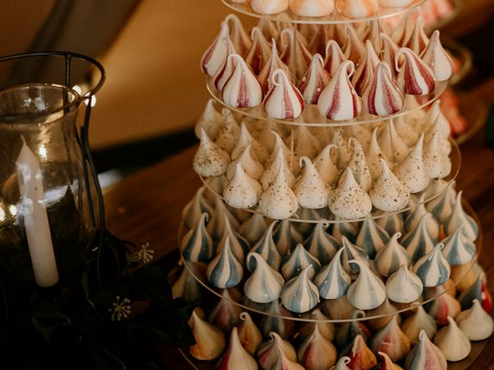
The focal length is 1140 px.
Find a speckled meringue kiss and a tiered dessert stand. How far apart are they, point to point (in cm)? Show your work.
Speckled meringue kiss: pixel (278, 198), depth: about 114.8 cm
Tiered dessert stand: pixel (321, 232), depth: about 122.2 cm
Gap in the image plane: about 5.8 cm
Depth gap = 122.2 - 114.8 = 7.4 cm
Distance = sqrt(gap in the image plane^2 + depth gap^2) = sqrt(5.8^2 + 7.4^2) = 9.4 cm
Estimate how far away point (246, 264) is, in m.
1.247
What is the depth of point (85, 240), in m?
1.135
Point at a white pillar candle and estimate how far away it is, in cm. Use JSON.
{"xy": [36, 217], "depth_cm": 107.1}
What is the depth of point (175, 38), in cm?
179.1
